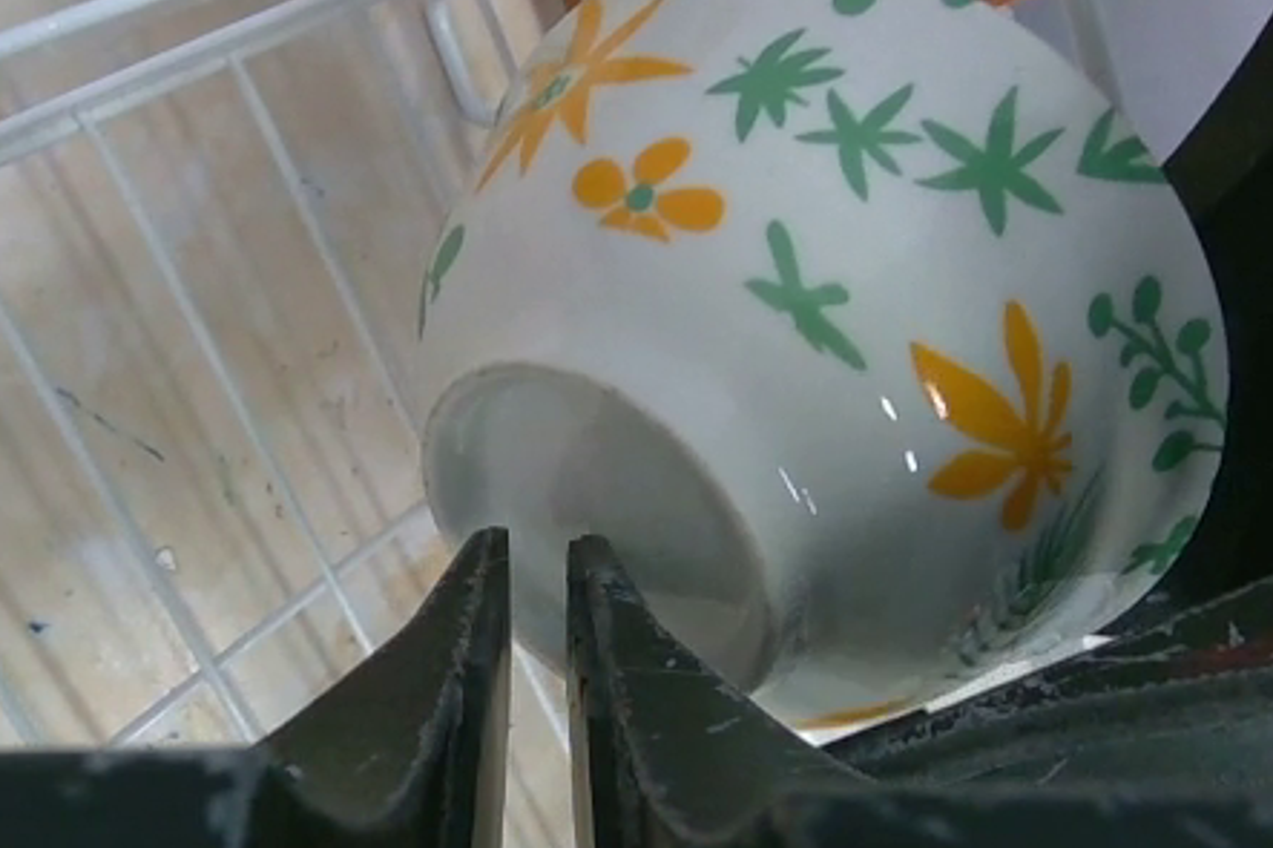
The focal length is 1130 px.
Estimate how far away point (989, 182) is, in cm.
12.3
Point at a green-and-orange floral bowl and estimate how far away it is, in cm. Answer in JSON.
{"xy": [817, 297], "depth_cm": 12.1}
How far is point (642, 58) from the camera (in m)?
0.140
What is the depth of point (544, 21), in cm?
28.0
